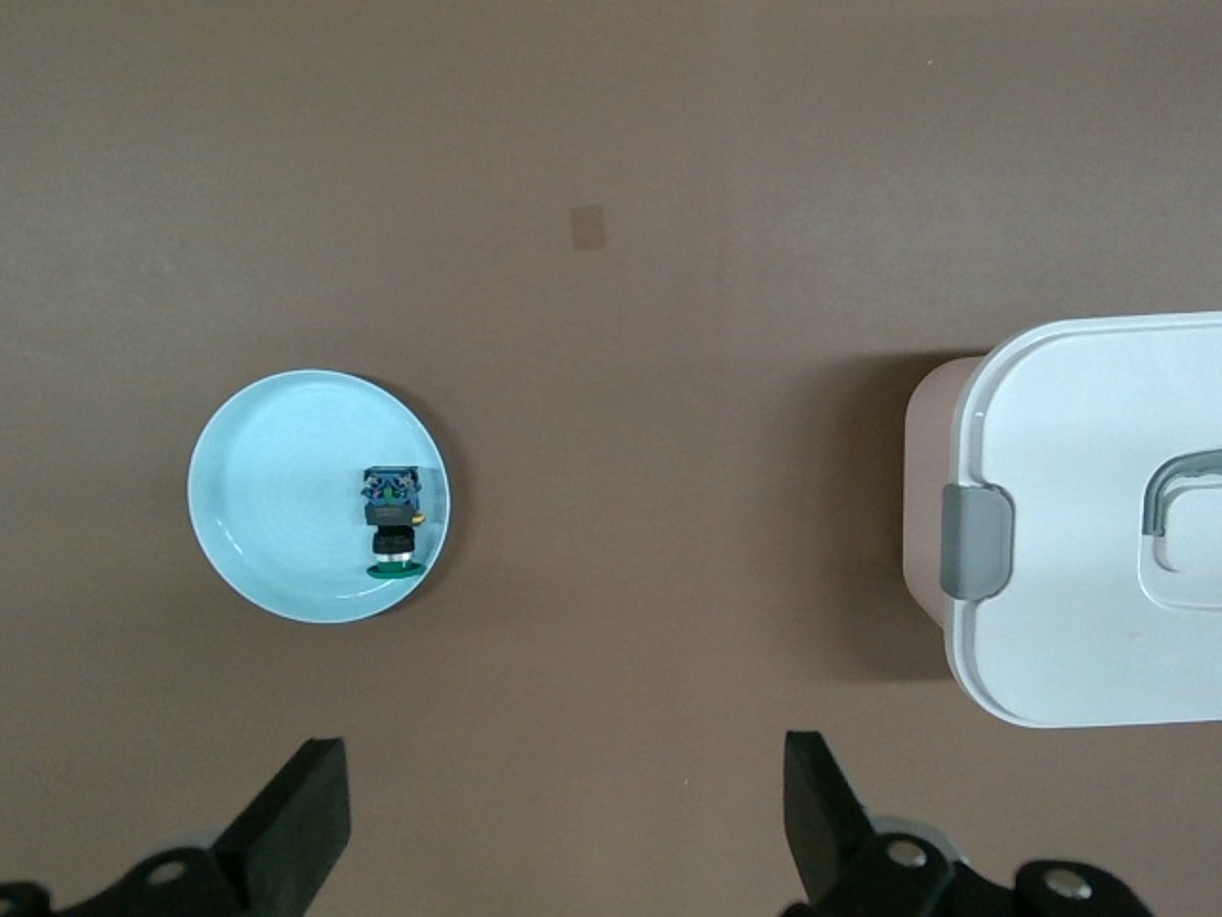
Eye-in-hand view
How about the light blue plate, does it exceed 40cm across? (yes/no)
No

